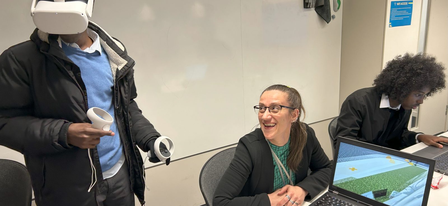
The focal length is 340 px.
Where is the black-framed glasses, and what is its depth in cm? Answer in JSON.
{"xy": [270, 108], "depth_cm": 132.7}
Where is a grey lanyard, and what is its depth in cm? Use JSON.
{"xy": [282, 167], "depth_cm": 132.7}
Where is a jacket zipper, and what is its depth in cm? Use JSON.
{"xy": [121, 123], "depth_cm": 121.5}
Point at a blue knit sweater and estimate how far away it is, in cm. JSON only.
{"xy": [99, 97], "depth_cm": 114.5}
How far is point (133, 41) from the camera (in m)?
1.82
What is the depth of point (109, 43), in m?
1.21
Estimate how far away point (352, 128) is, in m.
1.68
